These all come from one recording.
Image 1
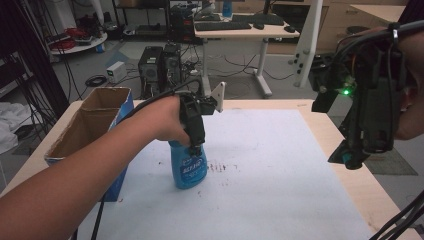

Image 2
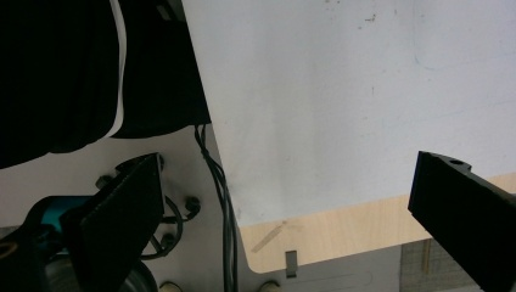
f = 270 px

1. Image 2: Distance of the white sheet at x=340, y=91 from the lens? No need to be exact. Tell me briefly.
Looks like 37 cm.
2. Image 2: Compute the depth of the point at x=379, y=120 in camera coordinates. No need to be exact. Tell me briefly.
39 cm, roughly.
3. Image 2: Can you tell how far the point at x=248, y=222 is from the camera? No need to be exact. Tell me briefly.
Its depth is about 43 cm.
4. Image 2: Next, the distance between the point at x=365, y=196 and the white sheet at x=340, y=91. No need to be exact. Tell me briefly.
I get 18 cm.
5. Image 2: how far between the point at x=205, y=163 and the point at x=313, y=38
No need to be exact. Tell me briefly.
Looks like 82 cm.
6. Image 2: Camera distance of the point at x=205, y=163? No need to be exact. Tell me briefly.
Around 109 cm.
